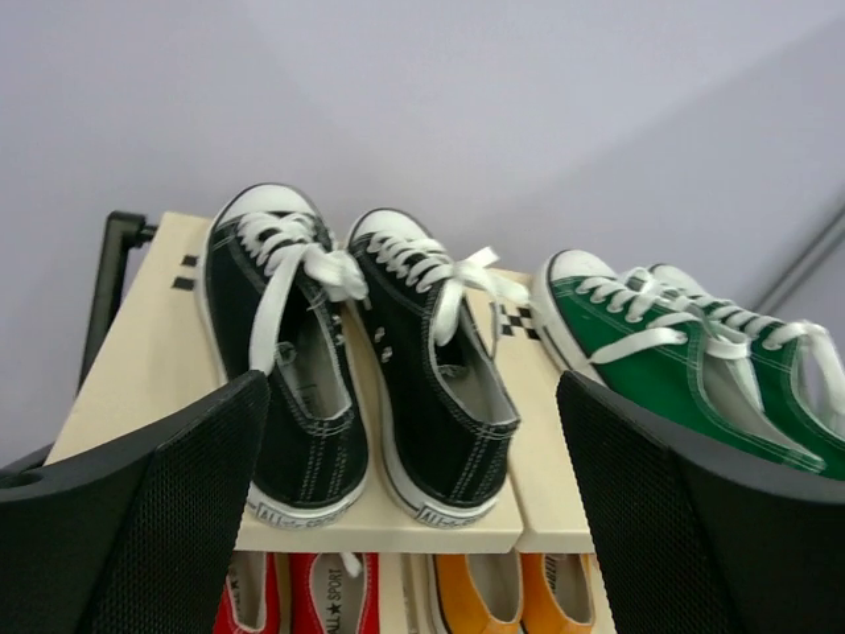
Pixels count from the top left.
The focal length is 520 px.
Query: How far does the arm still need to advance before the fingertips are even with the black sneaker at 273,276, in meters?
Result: 0.08 m
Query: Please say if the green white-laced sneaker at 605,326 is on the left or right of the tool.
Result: Right
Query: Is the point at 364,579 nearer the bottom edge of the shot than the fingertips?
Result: Yes
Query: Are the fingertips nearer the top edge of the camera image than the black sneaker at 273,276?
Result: No
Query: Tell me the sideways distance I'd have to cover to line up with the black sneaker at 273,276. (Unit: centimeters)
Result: 6 cm to the left
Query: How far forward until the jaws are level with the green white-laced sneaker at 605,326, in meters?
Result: 0.14 m
